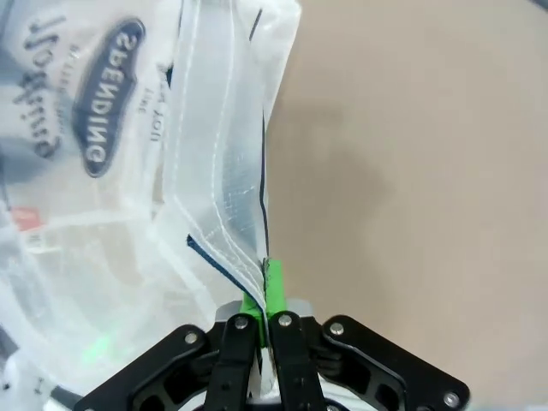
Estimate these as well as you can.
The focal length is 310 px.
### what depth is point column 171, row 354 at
~84 millimeters

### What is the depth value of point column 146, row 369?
~78 millimeters

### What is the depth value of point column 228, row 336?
~93 millimeters

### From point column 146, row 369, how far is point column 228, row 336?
~28 millimeters

